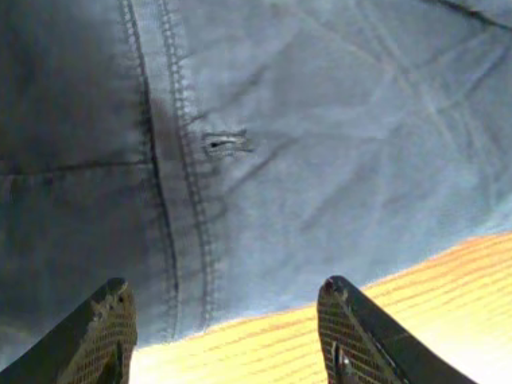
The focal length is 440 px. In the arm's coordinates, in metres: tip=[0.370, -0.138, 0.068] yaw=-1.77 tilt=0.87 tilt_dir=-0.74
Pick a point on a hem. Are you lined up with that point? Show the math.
Hem: pixel (185, 237)
Spot straight below the gripper: (154, 288)
Offset right in the picture ≈ 0.008 m
Offset up in the picture ≈ 0.015 m
Picture right, in the arm's axes = (cos(yaw), sin(yaw)) = (cos(-1.77), sin(-1.77)) = (-0.198, -0.980)
Picture up, in the arm's axes = (-sin(yaw), cos(yaw)) = (0.980, -0.198)
Move = offset right · picture right + offset up · picture up = 0.008 · (-0.198, -0.980) + 0.015 · (0.980, -0.198) = (0.013, -0.011) m
Target = tip + move = (0.370, -0.138) + (0.013, -0.011) = (0.383, -0.149) m
Distance to move = √(0.013² + (-0.011)²) = 0.017 m
Lined up (within 0.02 m)? 0.017 < 0.02, so yes
